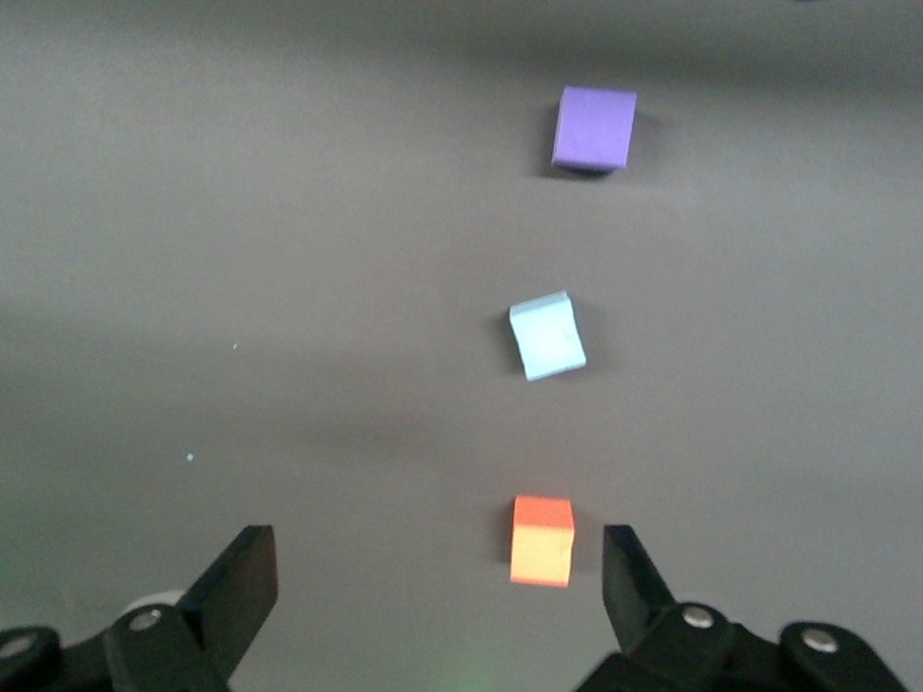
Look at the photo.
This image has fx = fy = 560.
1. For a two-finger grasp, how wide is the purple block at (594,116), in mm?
I'd put it at 64 millimetres.
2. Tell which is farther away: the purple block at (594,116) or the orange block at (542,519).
The orange block is further away.
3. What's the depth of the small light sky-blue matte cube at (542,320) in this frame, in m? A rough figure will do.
Close to 0.52 metres.
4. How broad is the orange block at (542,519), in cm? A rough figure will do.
The orange block at (542,519): about 6 centimetres.
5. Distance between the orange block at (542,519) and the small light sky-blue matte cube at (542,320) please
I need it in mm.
214 millimetres
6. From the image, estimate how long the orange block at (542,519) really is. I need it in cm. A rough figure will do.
Roughly 9 centimetres at its longest.
